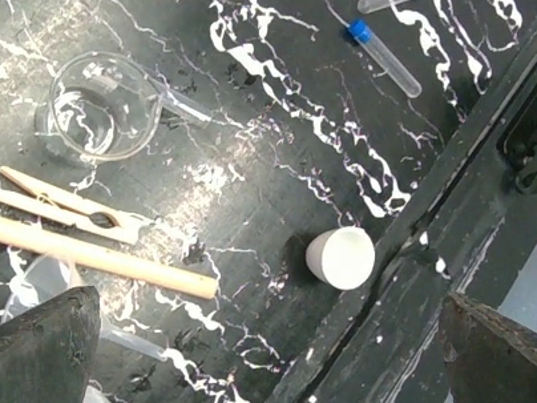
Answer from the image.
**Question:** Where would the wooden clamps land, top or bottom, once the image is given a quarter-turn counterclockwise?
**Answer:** Bottom

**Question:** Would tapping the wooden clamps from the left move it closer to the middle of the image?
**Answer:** Yes

